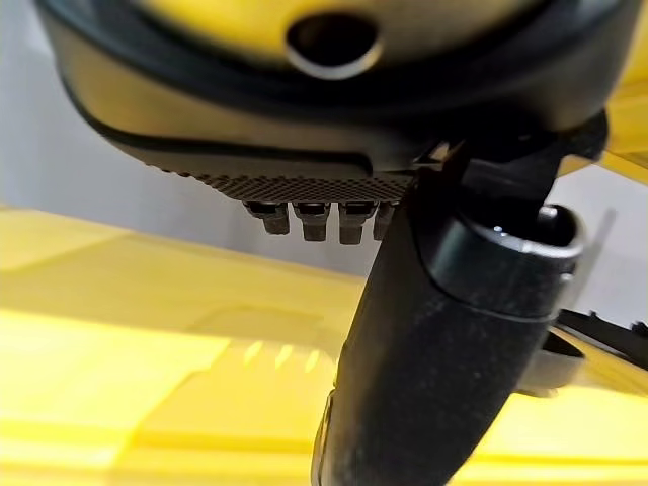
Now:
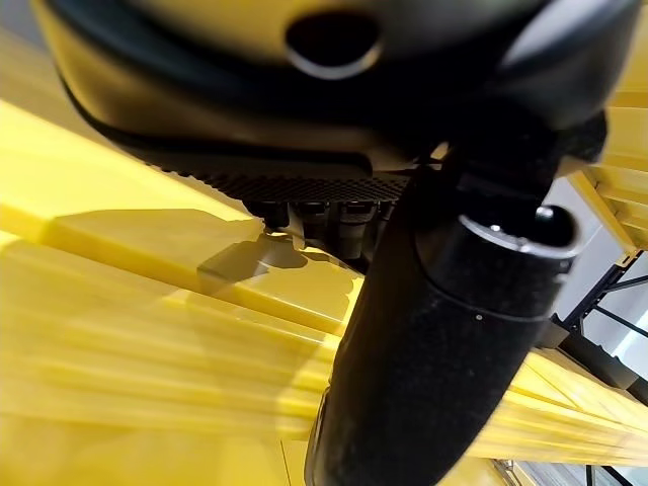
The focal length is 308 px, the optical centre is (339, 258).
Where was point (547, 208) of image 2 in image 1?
on the gripper
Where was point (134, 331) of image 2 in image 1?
[481, 472]
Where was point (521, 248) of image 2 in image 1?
on the gripper
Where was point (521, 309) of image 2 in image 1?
on the gripper
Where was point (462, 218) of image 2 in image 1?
on the gripper
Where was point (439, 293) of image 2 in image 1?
on the gripper
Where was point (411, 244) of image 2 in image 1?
on the gripper
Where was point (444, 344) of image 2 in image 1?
on the gripper
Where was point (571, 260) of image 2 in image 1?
on the gripper
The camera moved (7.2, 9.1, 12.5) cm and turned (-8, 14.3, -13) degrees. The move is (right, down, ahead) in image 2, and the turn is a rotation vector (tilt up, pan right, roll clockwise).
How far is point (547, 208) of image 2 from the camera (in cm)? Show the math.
Match in image 1: it moves with the camera, so can't triangulate
Estimated depth ≈ 6.2 cm
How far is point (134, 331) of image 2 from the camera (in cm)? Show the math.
Match in image 1: (481, 472)
Lens distortion: small
Without the rotation = (481, 472) rotated by (8, -14.3, 13) degrees = (350, 418)
Parallax in x = 350 - 134 = 216 px
Pixels from centre = 350 - 339 = 11 px
Depth = (focal length · move right - pixels from centre · move ahead) / parallax = (308 · 7.2 - 11 · 12.5) / 216 = (2217.6 - 137.5) / 216 = 2080.1 / 216 = 9.6 cm
